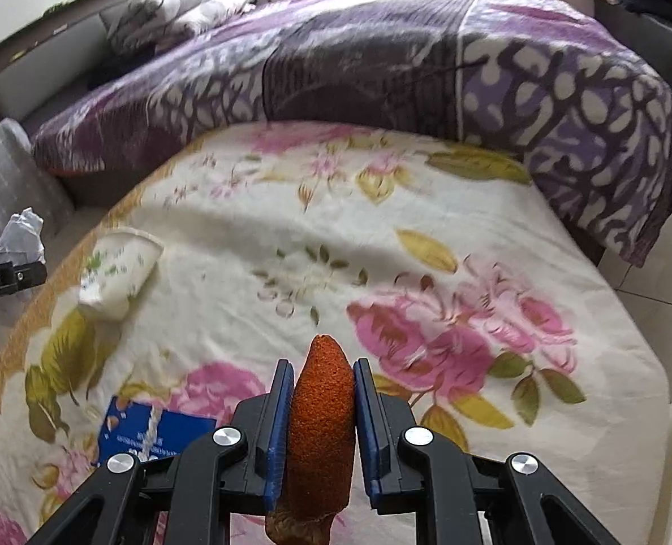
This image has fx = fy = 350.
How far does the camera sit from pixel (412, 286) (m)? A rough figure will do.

0.22m.

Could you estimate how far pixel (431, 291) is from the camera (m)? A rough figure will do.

0.22m.

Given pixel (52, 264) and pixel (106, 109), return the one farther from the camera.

Pixel (52, 264).

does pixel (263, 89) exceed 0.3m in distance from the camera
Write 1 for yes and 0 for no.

1

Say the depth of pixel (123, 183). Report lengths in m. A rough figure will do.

0.83m.

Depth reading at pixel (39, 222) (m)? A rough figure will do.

0.20m.

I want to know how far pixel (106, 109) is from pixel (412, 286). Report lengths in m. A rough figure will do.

0.82m.

